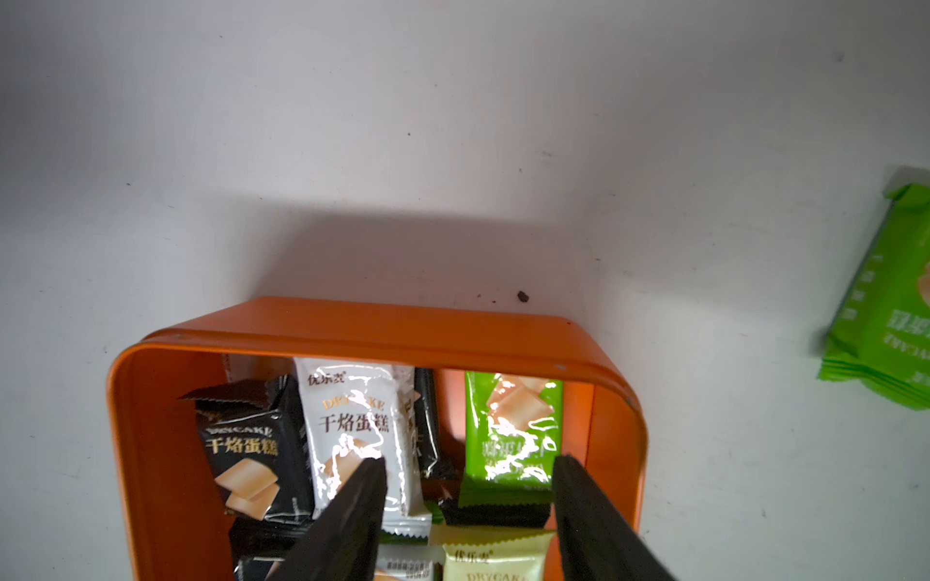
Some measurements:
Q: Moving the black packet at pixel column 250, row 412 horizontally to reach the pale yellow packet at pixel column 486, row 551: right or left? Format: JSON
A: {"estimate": "right"}
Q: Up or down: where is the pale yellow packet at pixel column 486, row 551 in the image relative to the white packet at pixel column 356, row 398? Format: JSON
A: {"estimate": "down"}
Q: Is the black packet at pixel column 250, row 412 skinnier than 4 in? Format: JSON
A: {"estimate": true}
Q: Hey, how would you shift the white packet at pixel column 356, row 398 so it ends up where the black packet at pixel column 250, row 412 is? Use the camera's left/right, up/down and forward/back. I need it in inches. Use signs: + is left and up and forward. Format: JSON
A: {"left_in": 1.7, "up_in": -0.2, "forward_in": 0.0}
